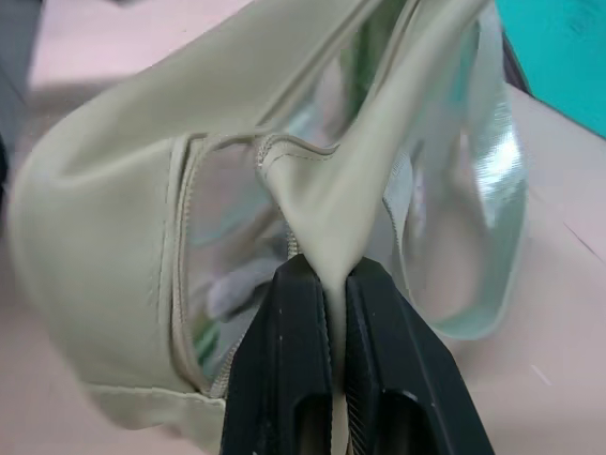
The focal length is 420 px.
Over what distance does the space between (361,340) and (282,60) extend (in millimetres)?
97

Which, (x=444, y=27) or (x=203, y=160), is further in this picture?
(x=444, y=27)

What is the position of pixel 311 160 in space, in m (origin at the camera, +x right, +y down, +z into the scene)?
(0.002, -0.016, 0.101)

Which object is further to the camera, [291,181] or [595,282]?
[595,282]

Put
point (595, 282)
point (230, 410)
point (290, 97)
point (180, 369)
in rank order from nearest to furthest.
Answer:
point (230, 410), point (180, 369), point (290, 97), point (595, 282)

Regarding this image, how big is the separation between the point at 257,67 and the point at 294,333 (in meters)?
0.093

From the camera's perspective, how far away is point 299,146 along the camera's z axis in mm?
104

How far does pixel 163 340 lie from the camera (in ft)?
0.285

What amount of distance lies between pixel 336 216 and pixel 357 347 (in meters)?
0.029

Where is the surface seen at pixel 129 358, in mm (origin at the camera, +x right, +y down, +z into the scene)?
(-37, 28, 88)

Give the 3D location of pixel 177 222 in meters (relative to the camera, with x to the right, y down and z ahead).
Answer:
(-0.028, -0.001, 0.093)

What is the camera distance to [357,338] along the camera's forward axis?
0.068 m

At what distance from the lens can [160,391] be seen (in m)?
0.091

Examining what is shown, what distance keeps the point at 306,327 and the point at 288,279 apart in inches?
0.48

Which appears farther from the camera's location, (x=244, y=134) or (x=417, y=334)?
(x=244, y=134)

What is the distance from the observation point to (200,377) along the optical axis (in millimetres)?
92

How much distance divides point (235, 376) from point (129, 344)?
3.7cm

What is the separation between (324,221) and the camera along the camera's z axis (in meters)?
0.087

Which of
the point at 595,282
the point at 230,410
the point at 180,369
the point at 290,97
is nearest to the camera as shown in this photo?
the point at 230,410

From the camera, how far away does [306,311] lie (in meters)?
0.069

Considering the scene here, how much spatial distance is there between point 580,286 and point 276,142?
0.787ft

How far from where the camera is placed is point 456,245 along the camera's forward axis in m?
0.264

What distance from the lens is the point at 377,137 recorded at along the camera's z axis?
0.335ft
